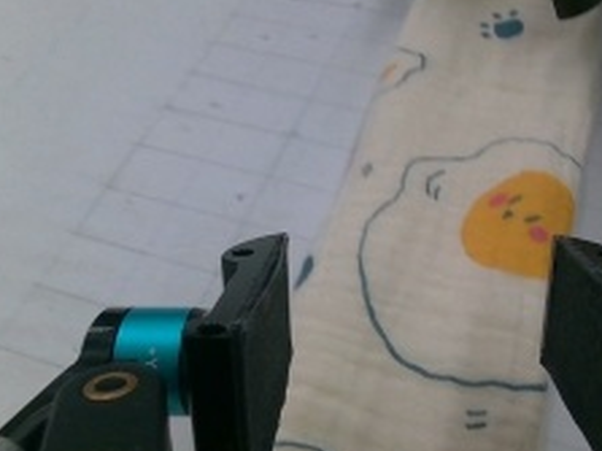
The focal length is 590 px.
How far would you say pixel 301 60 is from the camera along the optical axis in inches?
9.09

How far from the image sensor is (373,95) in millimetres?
203

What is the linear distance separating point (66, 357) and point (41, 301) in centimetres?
2.1

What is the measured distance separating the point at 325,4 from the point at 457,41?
0.070 metres

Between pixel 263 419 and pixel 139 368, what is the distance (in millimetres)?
19

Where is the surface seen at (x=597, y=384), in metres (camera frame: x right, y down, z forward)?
(0.042, 0.022, 0.077)

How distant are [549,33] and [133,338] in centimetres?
18.4

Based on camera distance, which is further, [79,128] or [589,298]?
[79,128]

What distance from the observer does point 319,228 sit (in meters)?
0.181

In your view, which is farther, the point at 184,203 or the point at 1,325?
the point at 184,203

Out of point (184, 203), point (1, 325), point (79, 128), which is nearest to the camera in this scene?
point (1, 325)

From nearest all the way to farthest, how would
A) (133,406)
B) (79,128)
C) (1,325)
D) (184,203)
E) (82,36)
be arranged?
(133,406)
(1,325)
(184,203)
(79,128)
(82,36)

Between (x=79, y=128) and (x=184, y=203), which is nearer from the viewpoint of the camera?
(x=184, y=203)

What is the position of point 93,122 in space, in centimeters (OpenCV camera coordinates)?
(-7.2, -3.6, 21.7)

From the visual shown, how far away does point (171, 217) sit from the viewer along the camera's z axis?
0.188 metres

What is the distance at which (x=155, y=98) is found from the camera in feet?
0.729

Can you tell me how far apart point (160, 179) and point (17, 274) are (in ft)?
0.166

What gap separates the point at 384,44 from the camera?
0.768ft

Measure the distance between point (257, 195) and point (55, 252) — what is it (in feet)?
0.205

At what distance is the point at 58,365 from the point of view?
161 mm

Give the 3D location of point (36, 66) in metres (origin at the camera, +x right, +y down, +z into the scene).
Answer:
(-0.100, -0.061, 0.239)

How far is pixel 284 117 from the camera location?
0.696 feet

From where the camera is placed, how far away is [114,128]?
214mm
